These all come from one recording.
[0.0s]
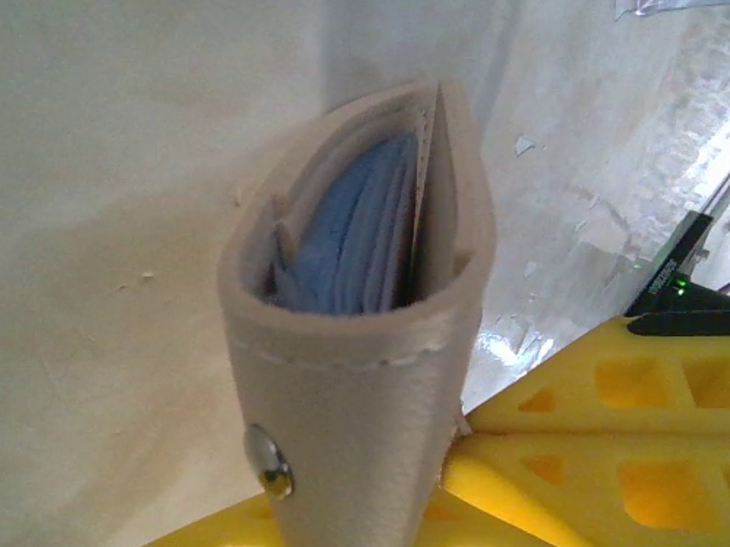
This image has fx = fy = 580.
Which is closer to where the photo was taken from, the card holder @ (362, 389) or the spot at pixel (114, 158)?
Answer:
card holder @ (362, 389)
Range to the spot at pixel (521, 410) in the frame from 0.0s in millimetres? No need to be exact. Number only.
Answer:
92
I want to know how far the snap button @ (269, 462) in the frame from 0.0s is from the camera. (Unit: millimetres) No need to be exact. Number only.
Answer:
47
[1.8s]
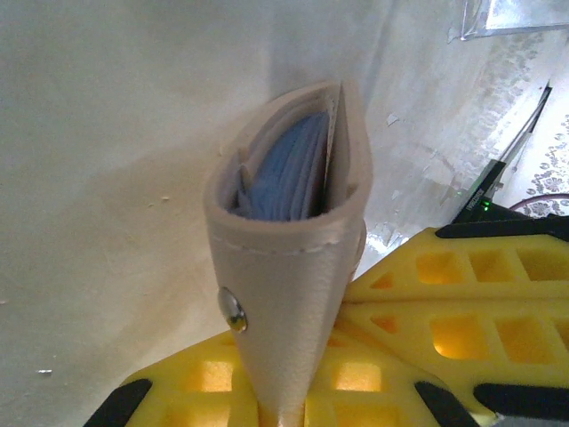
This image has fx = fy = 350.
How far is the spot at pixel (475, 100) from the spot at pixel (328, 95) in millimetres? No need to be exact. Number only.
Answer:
185
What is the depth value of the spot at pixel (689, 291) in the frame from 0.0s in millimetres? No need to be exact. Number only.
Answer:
409
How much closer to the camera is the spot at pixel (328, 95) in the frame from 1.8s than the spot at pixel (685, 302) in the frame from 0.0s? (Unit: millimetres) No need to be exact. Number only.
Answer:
307
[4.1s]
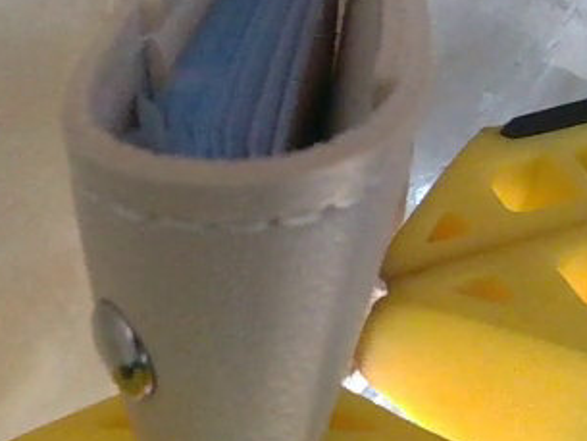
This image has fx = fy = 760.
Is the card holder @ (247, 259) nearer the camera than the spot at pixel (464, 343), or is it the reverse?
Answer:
card holder @ (247, 259)
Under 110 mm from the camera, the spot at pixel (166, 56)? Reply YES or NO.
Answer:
YES.
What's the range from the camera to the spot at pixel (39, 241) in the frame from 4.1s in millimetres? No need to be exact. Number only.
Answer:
86
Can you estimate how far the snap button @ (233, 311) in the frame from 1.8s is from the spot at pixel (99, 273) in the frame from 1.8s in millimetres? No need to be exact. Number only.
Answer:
34
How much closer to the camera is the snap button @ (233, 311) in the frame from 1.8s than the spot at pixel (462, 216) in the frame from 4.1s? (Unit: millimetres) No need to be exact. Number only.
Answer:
55
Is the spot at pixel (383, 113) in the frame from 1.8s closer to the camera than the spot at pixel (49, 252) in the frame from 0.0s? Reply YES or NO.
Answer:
NO.
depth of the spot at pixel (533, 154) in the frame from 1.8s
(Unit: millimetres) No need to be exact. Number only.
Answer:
618
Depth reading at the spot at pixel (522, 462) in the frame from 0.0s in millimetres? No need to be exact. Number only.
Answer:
84
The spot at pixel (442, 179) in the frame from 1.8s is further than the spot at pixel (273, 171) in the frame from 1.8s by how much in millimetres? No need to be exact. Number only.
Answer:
183
